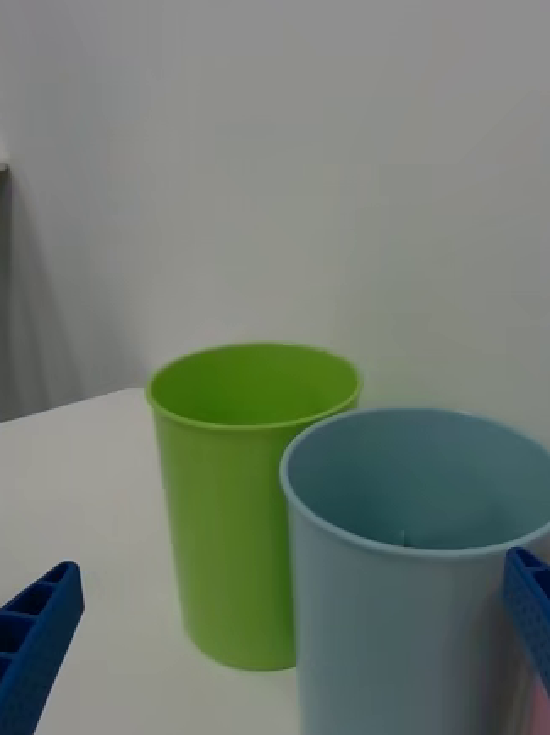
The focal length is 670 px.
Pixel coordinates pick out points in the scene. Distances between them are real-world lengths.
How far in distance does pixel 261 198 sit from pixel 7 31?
35.69 inches

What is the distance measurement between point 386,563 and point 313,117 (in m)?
0.437

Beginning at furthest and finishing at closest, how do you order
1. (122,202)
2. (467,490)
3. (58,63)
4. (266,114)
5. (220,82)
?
(58,63), (122,202), (220,82), (266,114), (467,490)

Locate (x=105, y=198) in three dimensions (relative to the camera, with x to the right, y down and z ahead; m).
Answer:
(-0.271, -0.270, 1.081)

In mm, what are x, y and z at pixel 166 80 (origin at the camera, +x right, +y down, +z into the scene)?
(-133, -353, 828)

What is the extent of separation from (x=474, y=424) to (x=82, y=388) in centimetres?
114.3

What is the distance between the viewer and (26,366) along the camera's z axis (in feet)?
6.103

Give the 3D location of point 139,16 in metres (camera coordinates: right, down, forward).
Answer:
(-0.171, -0.443, 0.850)

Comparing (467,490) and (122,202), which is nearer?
(467,490)

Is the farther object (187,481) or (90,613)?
(90,613)

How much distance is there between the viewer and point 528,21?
16.48 inches

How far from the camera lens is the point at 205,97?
761 millimetres

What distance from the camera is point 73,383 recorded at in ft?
4.866

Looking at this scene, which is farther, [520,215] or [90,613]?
[90,613]

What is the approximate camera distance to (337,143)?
590 mm

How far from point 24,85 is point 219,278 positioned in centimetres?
75.2

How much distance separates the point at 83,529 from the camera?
71.2cm

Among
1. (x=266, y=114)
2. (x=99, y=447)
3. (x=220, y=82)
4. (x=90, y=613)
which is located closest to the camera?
(x=90, y=613)

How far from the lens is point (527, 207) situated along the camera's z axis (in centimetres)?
44.5

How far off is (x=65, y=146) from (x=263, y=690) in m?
0.997

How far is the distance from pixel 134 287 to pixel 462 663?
33.07 inches

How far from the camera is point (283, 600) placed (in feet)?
1.629

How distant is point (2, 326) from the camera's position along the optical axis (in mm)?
1987
